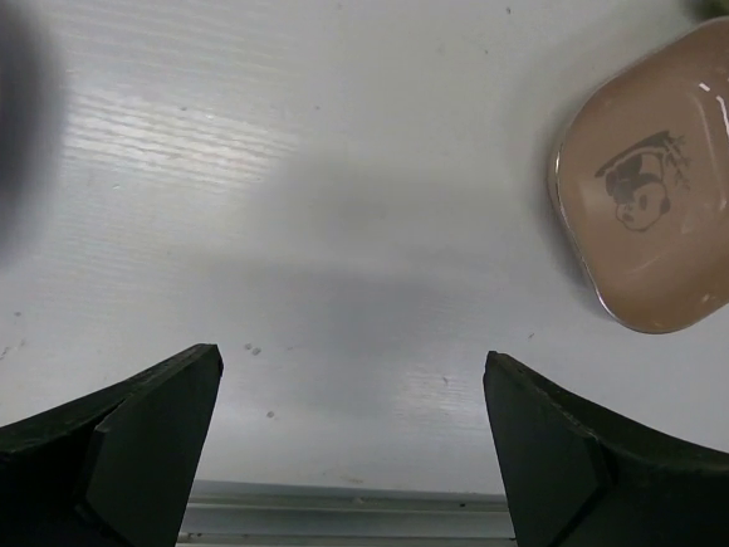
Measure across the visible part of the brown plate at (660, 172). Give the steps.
Actual size: about 14.9 cm
Opposite edges: (660, 50), (660, 332)
Apparent size = 332 - 50 = 282 px
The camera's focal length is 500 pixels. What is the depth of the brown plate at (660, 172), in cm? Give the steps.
Depth = focal length * actual size / apparent size = 500 * 14.9 / 282 = 26.4 cm
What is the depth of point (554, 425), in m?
0.092
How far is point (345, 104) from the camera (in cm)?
24.8
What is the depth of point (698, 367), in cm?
32.5
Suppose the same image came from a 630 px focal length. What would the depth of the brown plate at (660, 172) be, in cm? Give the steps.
Depth = focal length * actual size / apparent size = 630 * 14.9 / 282 = 33.3 cm
